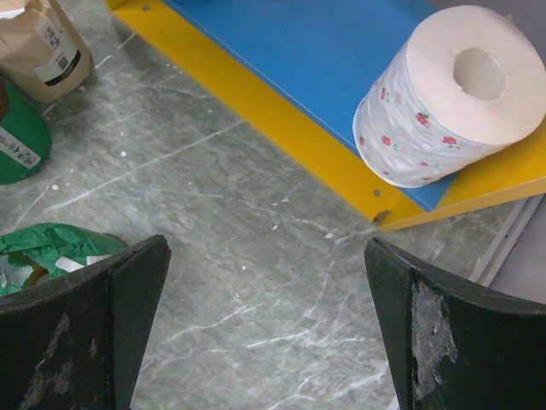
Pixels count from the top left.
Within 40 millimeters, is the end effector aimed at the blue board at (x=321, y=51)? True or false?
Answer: false
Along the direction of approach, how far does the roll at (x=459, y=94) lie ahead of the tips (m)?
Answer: 0.119 meters
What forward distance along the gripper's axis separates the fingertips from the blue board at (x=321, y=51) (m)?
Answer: 0.261 meters
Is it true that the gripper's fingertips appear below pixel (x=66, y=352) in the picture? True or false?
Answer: false
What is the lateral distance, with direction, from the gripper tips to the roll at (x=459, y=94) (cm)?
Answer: 12.5 centimeters right
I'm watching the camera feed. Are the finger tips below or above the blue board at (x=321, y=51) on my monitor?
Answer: below
